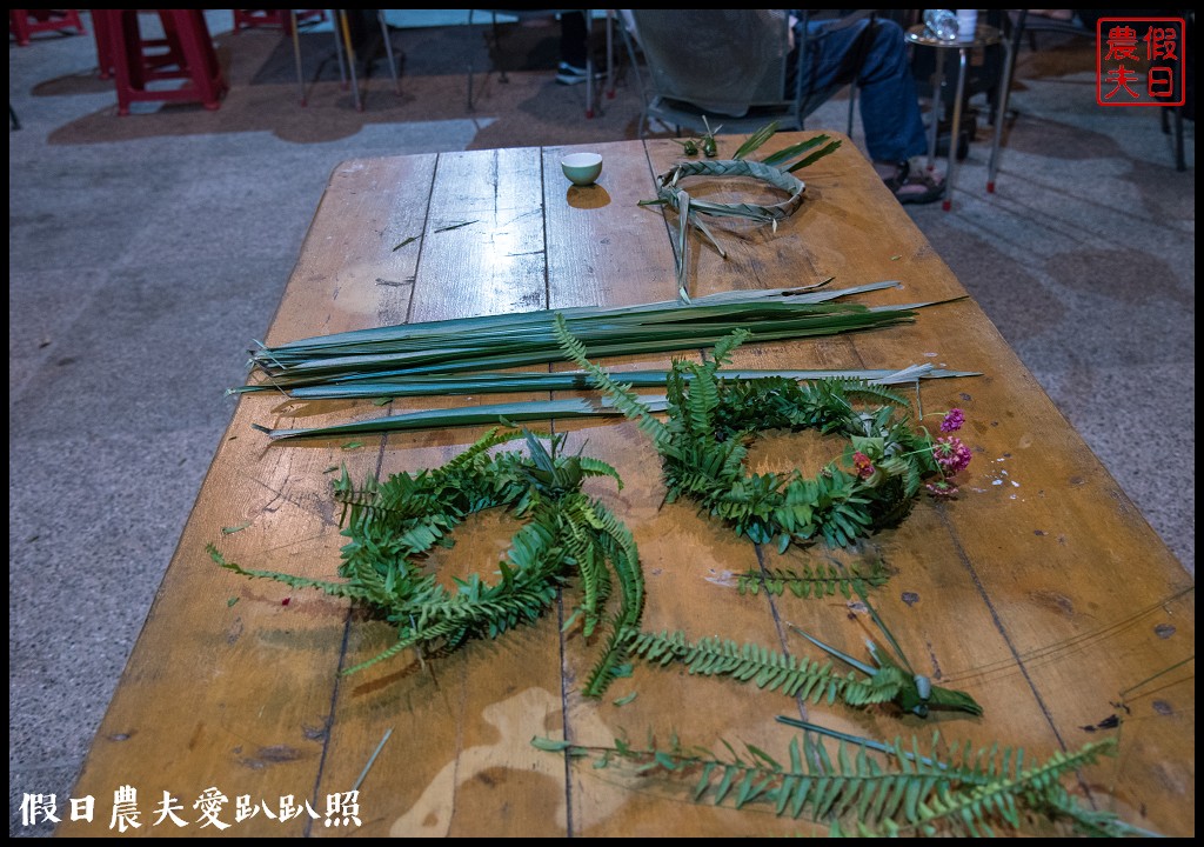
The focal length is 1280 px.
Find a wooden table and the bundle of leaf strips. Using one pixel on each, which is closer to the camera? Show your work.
Wooden table: at (481, 707), depth ≈ 102.2 cm
Bundle of leaf strips: at (582, 320), depth ≈ 144.9 cm
Compare the depths: 102.2 < 144.9
Answer: wooden table
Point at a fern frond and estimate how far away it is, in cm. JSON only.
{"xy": [756, 666], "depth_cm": 102.4}
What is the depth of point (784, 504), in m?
1.154
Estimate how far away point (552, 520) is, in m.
1.136
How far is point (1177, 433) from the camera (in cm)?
208.6
